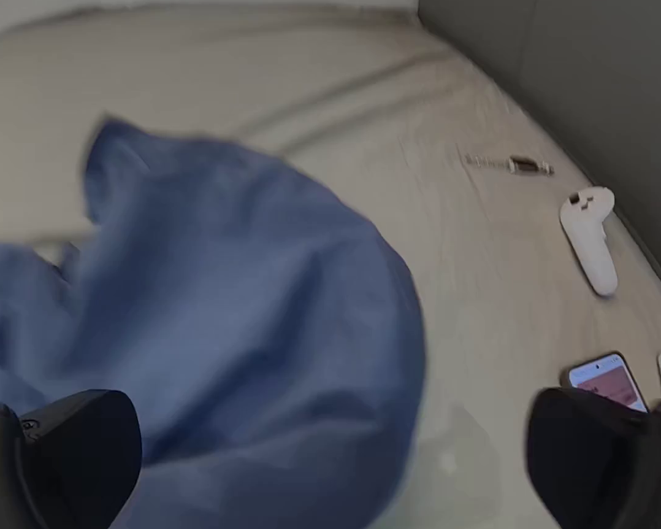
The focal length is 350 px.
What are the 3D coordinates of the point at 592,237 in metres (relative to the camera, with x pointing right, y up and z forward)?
(0.258, 0.019, 0.279)

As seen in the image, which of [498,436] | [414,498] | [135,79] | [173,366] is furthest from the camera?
[135,79]

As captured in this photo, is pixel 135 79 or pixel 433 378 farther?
pixel 135 79

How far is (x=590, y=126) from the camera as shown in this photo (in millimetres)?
380

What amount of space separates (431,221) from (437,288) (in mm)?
68

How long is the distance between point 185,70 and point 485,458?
1.852 feet

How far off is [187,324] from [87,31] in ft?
2.817

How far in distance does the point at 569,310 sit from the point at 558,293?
1.8 cm

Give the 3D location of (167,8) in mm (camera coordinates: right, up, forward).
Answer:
(-457, 683, 705)

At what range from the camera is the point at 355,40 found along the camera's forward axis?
1.896 feet

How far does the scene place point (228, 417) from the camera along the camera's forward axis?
195 millimetres

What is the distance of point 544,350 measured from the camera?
21.5 centimetres

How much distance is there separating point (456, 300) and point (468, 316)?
1.5cm

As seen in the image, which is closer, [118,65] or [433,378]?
[433,378]

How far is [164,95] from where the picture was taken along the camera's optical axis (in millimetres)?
380

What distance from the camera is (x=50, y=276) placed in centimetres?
19.9

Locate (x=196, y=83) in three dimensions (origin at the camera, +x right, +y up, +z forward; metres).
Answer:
(-0.185, 0.241, 0.406)

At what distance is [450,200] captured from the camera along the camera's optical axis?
30.1 centimetres

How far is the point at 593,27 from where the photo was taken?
0.320 meters

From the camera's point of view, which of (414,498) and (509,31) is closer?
(414,498)

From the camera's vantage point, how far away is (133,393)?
0.621 ft

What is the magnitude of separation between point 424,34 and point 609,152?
54.4cm

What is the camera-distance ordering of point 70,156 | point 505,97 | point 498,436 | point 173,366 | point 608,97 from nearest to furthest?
point 498,436, point 173,366, point 70,156, point 608,97, point 505,97
